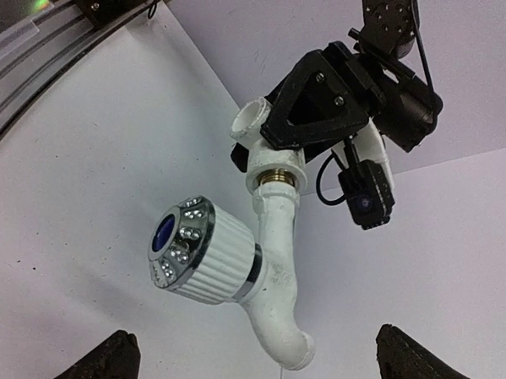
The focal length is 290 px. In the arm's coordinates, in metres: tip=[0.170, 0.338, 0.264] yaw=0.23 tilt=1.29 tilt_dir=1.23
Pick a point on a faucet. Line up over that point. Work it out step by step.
Faucet: pixel (277, 270)
Going straight down, the gripper lands at: (17, 315)
Gap right in the image ≈ 0.018 m
Gap up in the image ≈ 0.034 m
Image right, in the arm's axes = (cos(yaw), sin(yaw)) = (cos(0.23), sin(0.23)) = (0.974, 0.228)
Image up, in the arm's axes = (-sin(yaw), cos(yaw)) = (-0.228, 0.974)
Move = gap right * image right + gap up * image up = 0.018 * (0.974, 0.228) + 0.034 * (-0.228, 0.974) = (0.010, 0.037) m
Goal = tip + move = (0.170, 0.338) + (0.010, 0.037) = (0.180, 0.375) m
Distance to move = sqrt(0.010^2 + 0.037^2) = 0.038 m
Already lined up (within 0.02 m)? 0.038 >= 0.02, so no
